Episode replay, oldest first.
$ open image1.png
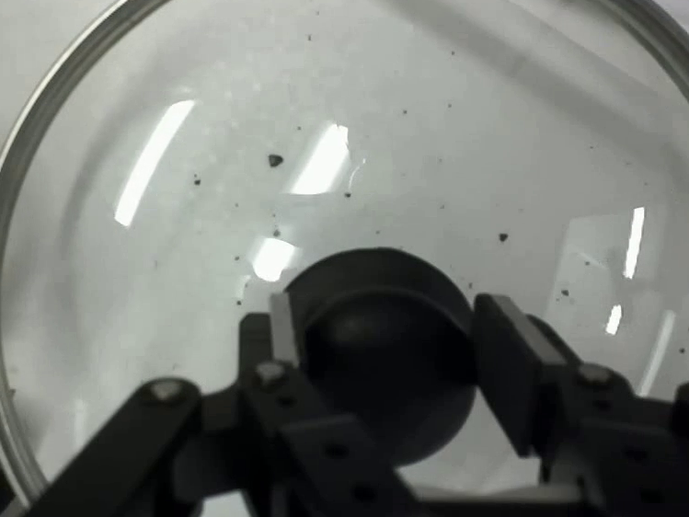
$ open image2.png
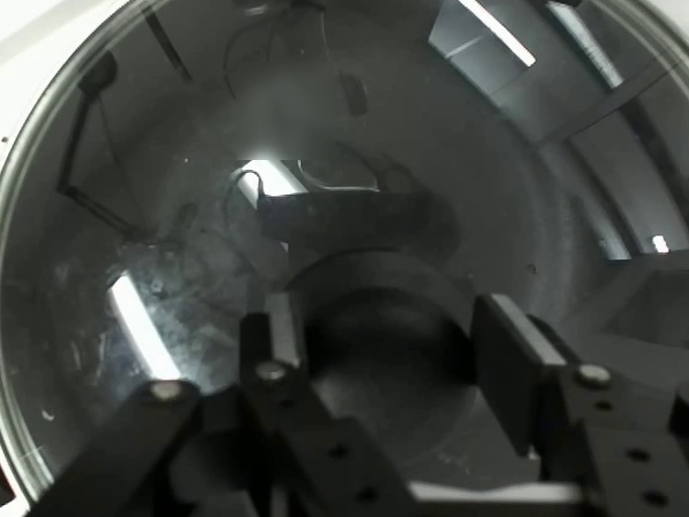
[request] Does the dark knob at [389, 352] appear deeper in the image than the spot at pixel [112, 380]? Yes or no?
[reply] no
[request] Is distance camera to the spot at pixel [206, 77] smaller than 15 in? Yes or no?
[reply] yes
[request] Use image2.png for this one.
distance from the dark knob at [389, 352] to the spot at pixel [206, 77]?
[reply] 4.6 in
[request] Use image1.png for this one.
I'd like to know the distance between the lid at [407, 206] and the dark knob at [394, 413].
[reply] 4.9 in
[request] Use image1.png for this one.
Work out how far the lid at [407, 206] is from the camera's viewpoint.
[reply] 11.0 in
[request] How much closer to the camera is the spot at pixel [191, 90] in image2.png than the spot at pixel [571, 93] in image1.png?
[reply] 2.2 in
